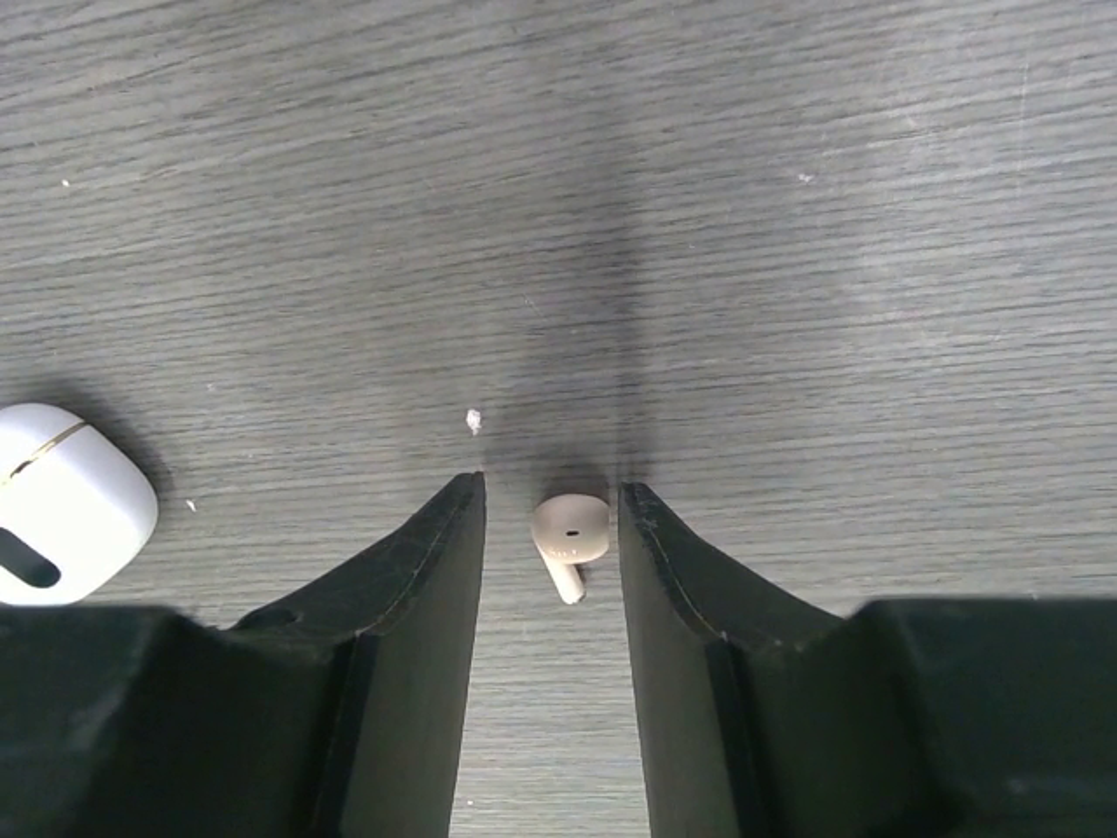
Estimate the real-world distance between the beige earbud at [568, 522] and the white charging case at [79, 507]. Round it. approx 11 cm
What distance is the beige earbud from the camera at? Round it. About 15 cm.
